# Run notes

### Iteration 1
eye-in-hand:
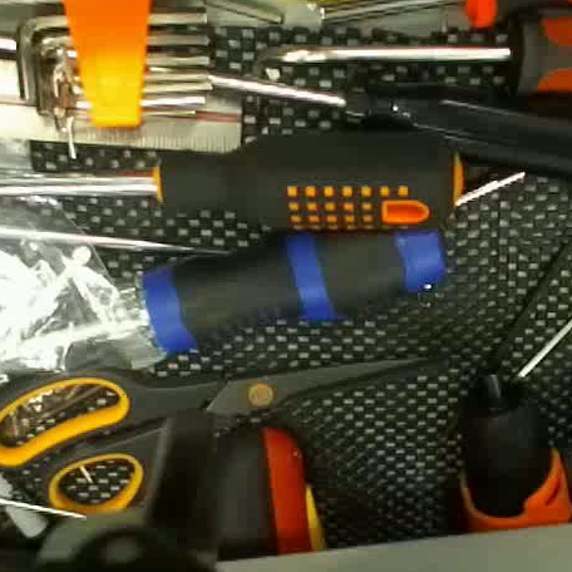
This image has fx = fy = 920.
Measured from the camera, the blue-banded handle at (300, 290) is 33.9 centimetres away.

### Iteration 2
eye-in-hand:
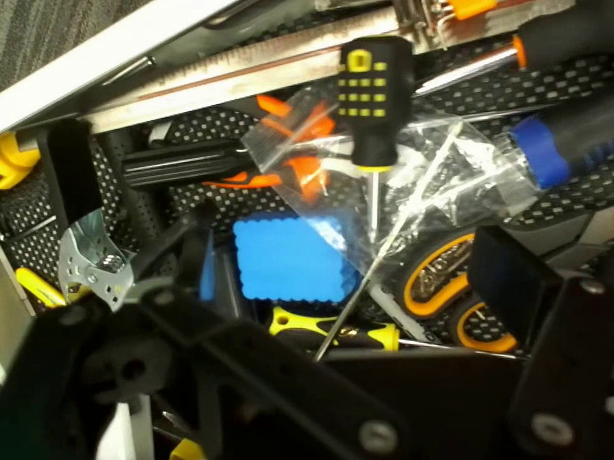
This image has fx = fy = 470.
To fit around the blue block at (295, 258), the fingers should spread 6.1 centimetres.
